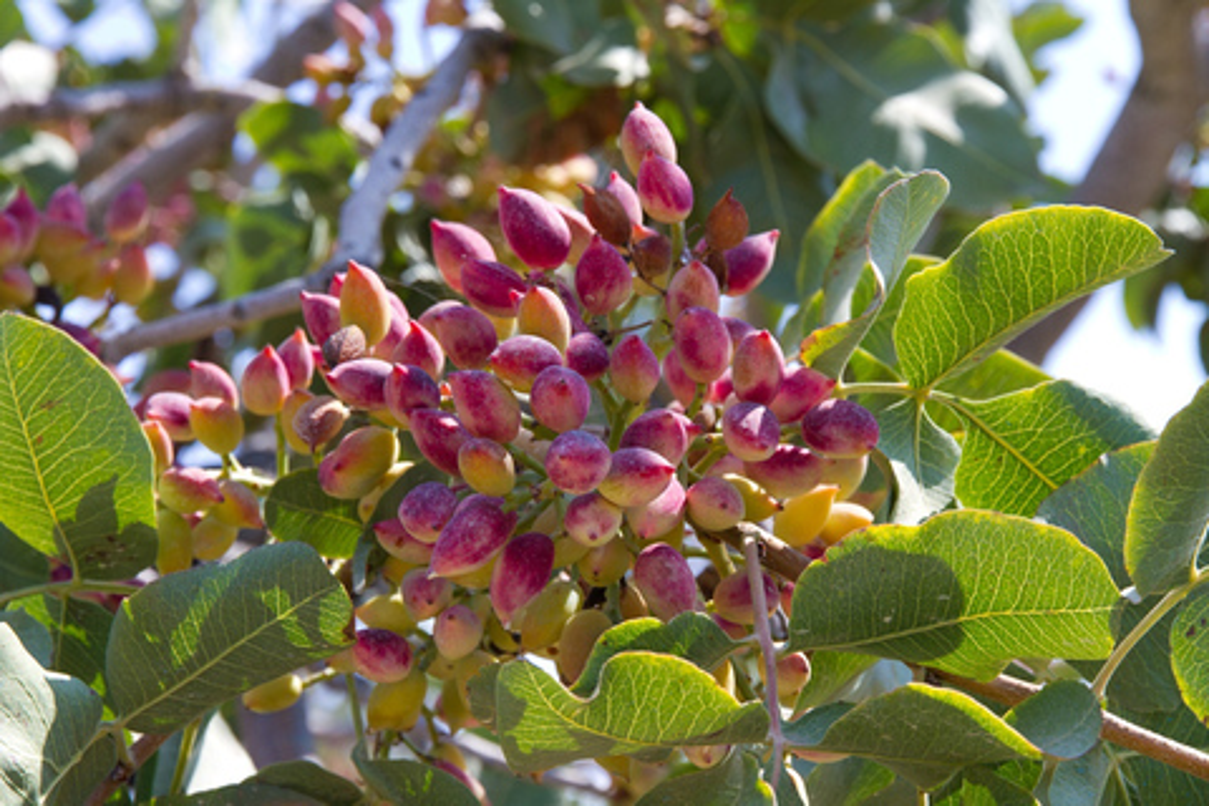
Prompt: What is the length of the unripe pistachio near <520, 573> at its widest or tallest, whichever is longer?
Response: 21 mm

Prompt: If you measured the green leaf near <958, 595> with a tape, what would you get along its longest side?
Response: 66 mm

Prompt: Tell which is farther away: the green leaf near <958, 595> or the branch near <353, 210>.
Response: the branch

Prompt: How much jaw opening does the unripe pistachio near <520, 573> require?
Response: 11 mm

Prompt: The green leaf near <958, 595> width?
Response: 33 mm

Prompt: Planning a pinch grasp on the fruit stem near <766, 653>: how wide is it?
Response: 3 mm

